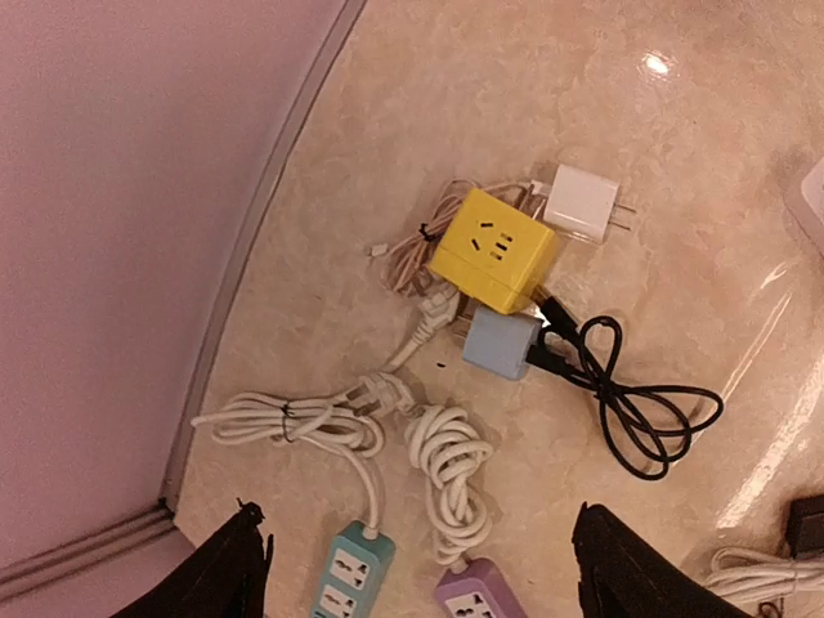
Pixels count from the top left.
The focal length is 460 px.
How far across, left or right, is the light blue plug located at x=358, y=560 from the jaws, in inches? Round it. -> Left: 2 inches.
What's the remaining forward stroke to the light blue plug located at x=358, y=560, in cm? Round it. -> 16 centimetres.
